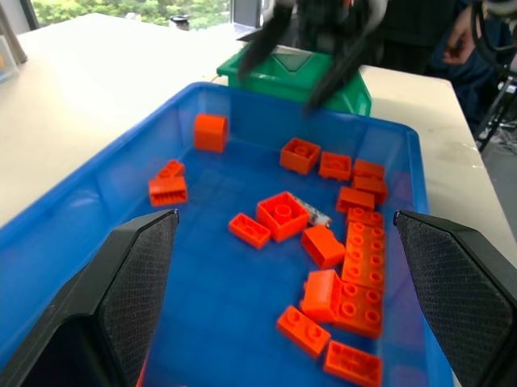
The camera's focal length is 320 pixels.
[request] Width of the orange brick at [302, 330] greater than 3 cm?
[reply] no
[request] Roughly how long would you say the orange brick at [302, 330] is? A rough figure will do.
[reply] ~3 cm
